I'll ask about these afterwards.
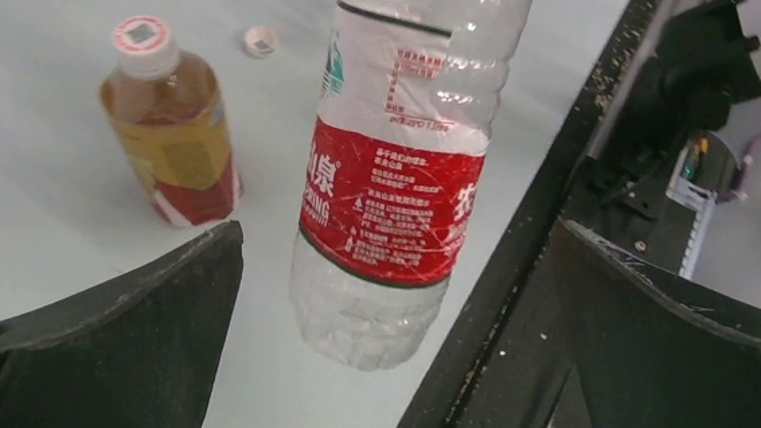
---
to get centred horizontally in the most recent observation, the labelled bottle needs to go right.
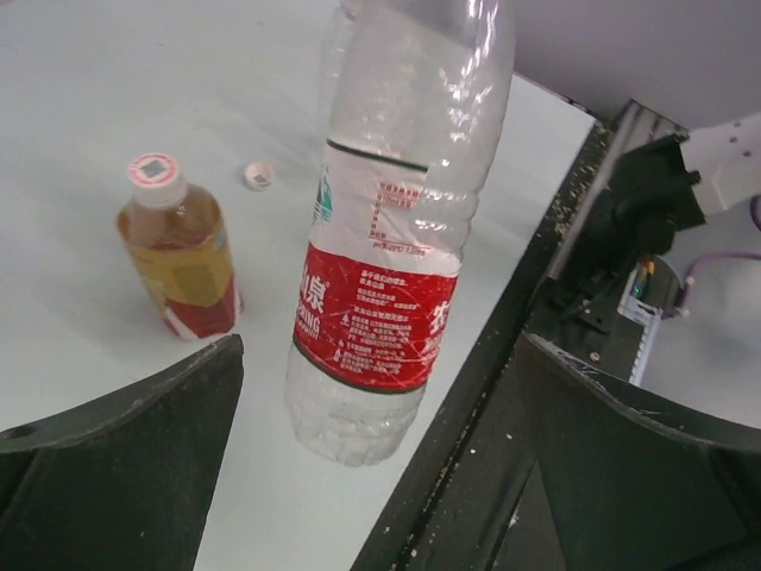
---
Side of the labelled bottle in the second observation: left.
